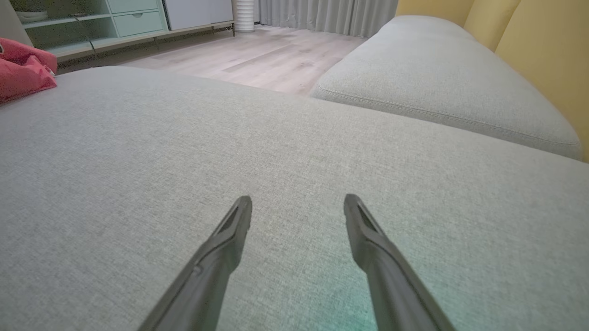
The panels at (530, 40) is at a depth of 78.4cm.
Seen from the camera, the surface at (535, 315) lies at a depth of 10.6cm.
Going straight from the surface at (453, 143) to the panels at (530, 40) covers 94.0cm.
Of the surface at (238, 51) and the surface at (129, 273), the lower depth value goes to the surface at (129, 273).
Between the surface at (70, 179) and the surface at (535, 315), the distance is 31.9cm.
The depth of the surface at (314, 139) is 23.0cm.
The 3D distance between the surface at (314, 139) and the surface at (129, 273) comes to 17.9cm.
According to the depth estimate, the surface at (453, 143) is 25.1cm from the camera.
